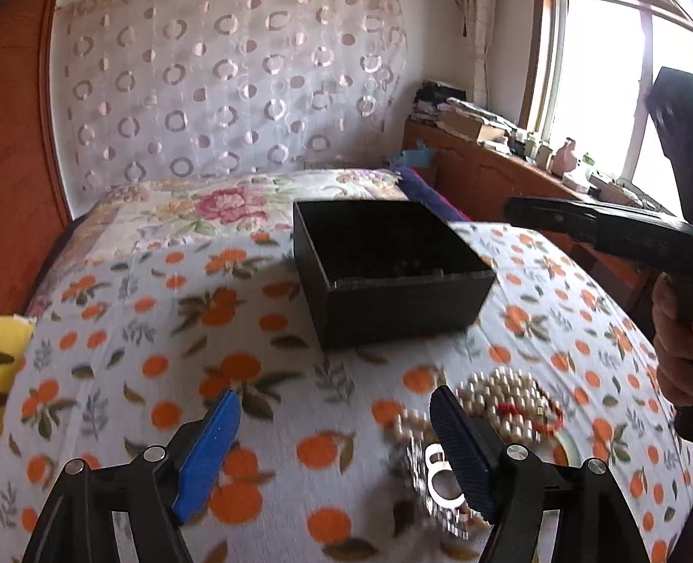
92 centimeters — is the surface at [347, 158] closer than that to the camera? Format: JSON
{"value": false}

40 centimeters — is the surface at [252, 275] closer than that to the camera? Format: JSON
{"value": true}

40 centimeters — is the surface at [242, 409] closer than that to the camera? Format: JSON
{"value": true}

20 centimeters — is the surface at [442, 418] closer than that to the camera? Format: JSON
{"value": true}

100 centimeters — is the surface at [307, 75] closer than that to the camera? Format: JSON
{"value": false}

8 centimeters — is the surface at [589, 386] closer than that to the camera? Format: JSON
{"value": false}

